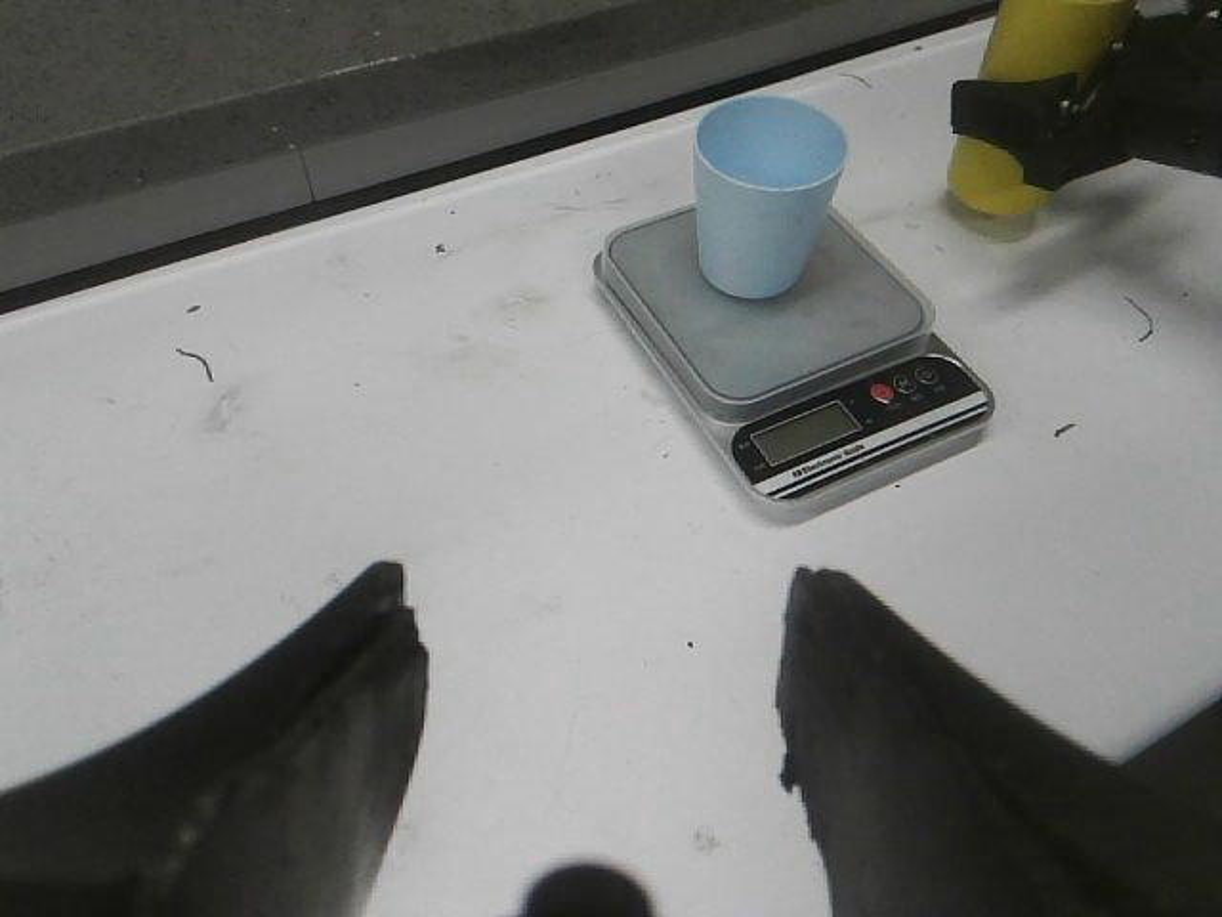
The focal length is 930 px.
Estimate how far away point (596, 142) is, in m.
0.656
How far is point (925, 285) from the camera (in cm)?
56.7
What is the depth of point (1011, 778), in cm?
7.3
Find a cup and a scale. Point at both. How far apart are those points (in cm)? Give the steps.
Cup: at (770, 151), depth ~ 48.9 cm
Scale: at (825, 386), depth ~ 48.1 cm
Offset in the image plane ~ 12.5 cm
Depth offset = 48.9 - 48.1 = 0.8 cm
Straight-line distance = sqrt(offset in the image plane**2 + depth offset**2) = sqrt(12.5**2 + 0.8**2) = 12.5 cm
